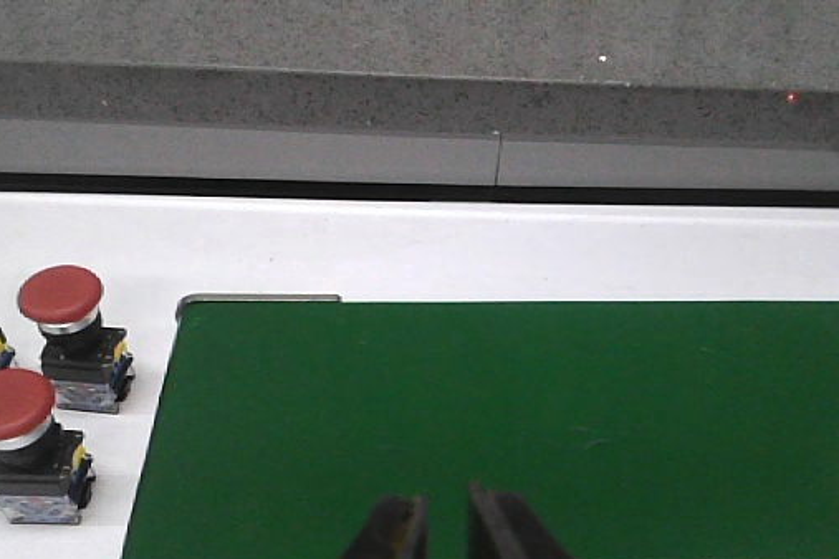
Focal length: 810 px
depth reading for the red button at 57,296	15 inches
